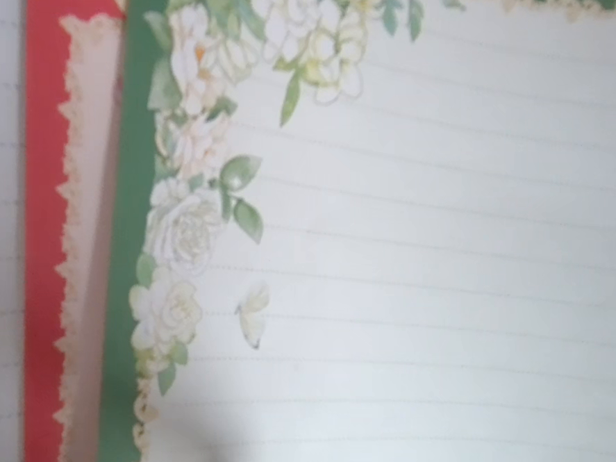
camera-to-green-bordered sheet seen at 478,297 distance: 12.1 cm
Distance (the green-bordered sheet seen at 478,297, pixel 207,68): 7.8 cm
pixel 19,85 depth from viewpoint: 7.1 cm
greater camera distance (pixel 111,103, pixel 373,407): Pixel 373,407
